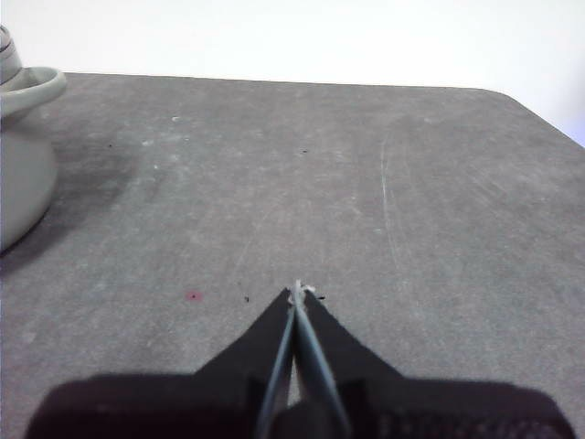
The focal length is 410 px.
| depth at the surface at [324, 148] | 20.0 inches. |
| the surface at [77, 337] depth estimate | 10.0 inches. |
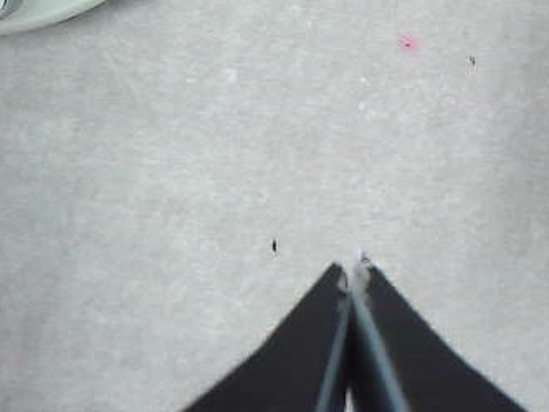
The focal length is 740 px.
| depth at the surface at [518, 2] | 16.1 inches. |
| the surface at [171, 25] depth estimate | 16.3 inches. |
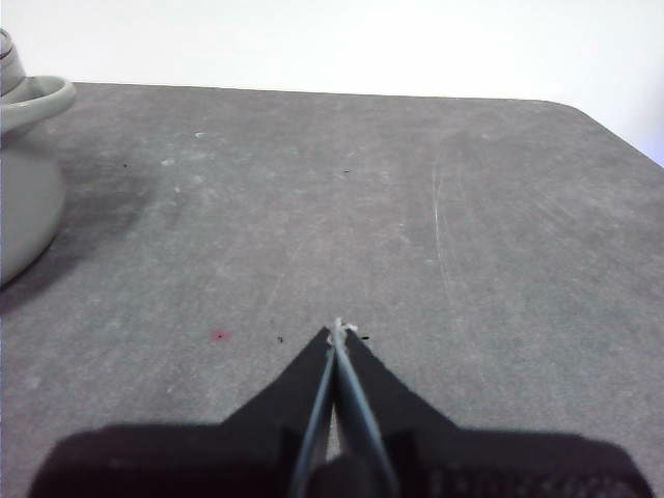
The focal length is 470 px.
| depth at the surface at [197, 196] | 17.1 inches. |
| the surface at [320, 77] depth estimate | 27.9 inches. |
